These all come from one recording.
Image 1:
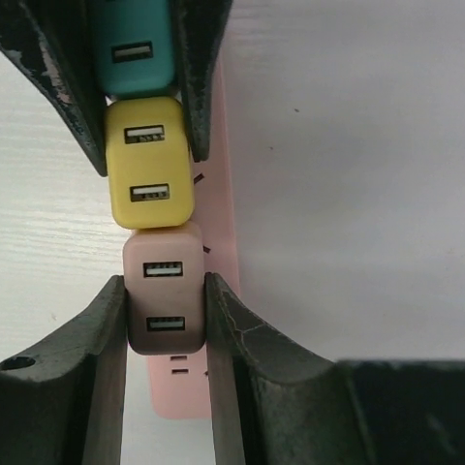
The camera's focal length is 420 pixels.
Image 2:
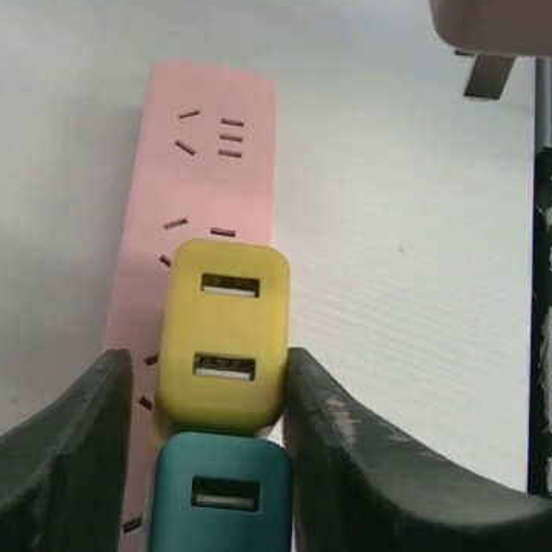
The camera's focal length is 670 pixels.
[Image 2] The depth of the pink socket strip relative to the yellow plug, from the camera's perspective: farther.
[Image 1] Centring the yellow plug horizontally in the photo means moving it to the right.
